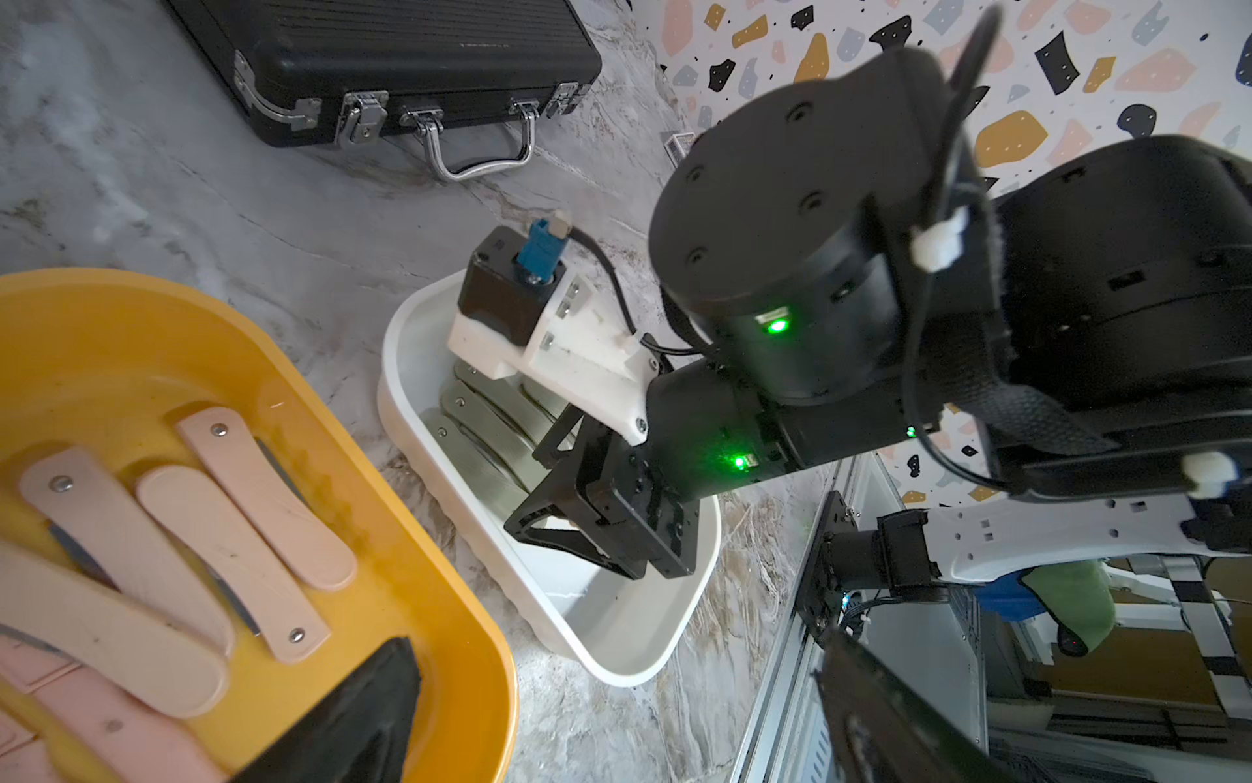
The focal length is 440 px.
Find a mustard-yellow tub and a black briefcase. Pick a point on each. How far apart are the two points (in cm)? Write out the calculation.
Mustard-yellow tub: pixel (487, 650), depth ~ 20.4 cm
Black briefcase: pixel (380, 62), depth ~ 25.0 cm
Difference across the image ~ 29.9 cm
Depth difference = 25.0 - 20.4 = 4.6 cm
Straight-line distance = sqrt(difference across the image**2 + depth difference**2) = sqrt(29.9**2 + 4.6**2) = 30.3 cm
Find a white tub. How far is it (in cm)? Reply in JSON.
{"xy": [631, 670], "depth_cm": 25.1}
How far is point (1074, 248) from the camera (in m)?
0.125
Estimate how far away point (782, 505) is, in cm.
52.2
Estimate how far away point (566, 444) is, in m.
0.262
